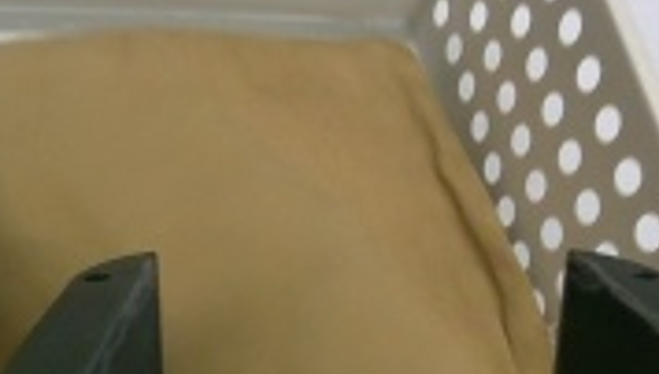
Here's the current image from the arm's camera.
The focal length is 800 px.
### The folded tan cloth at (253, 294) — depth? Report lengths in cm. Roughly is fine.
19

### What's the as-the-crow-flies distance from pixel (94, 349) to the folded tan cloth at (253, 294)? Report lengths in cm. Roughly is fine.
12

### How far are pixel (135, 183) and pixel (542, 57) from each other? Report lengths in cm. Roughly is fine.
12

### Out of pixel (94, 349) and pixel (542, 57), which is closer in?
pixel (94, 349)

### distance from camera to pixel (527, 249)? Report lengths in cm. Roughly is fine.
23

